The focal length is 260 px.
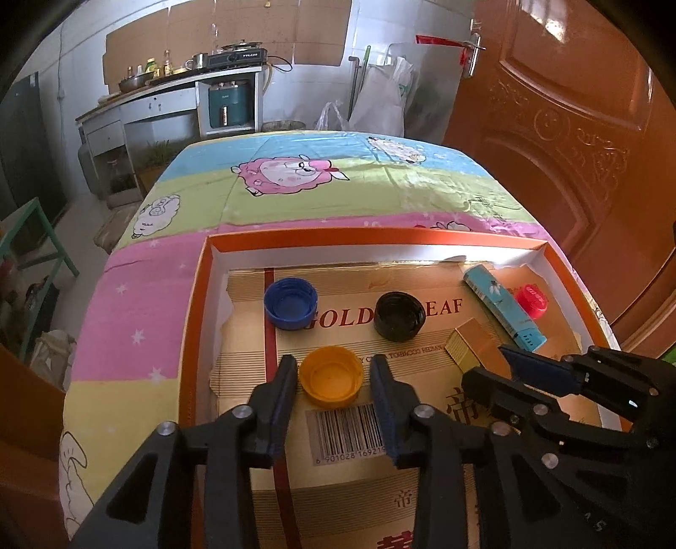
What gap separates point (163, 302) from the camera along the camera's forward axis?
0.15 meters

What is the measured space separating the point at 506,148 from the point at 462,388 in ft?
2.46

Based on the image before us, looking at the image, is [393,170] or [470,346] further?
[393,170]

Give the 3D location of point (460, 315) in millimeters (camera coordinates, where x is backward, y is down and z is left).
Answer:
(-163, 14, -85)

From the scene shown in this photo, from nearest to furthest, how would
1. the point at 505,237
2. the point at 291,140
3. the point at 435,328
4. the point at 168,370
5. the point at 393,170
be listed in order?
the point at 168,370 → the point at 435,328 → the point at 505,237 → the point at 393,170 → the point at 291,140

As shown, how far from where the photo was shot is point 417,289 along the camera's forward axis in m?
0.17

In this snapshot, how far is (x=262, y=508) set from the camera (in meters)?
0.08

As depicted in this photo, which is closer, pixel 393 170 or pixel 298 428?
pixel 298 428

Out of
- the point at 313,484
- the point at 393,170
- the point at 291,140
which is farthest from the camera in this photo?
the point at 291,140

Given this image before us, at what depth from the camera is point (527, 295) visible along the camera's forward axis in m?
0.17

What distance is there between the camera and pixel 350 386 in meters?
0.12

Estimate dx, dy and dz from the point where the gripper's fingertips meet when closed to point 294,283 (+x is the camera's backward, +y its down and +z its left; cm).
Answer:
(-2.0, -4.2, 2.4)

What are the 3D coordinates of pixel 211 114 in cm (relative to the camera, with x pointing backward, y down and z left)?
(-109.1, -103.9, 71.3)

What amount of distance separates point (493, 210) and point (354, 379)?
303mm

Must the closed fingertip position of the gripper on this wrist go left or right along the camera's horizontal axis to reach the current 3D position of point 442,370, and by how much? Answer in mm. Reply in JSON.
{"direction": "right", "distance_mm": 61}

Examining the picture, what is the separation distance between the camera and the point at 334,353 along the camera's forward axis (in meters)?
0.12

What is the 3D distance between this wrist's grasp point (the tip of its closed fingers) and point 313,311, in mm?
30

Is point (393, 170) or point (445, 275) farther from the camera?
point (393, 170)

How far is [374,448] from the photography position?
4.12 inches

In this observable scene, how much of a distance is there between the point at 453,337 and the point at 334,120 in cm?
113.6

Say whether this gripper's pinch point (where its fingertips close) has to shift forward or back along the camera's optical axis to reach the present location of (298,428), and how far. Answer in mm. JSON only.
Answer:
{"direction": "back", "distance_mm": 24}

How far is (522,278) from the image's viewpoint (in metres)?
0.20

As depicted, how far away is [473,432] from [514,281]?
181 mm

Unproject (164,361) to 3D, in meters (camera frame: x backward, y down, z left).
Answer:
(-0.124, 0.038, 0.099)

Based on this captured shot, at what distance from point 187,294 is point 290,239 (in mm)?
79

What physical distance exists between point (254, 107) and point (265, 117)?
325mm

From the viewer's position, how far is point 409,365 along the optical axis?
13.6 cm
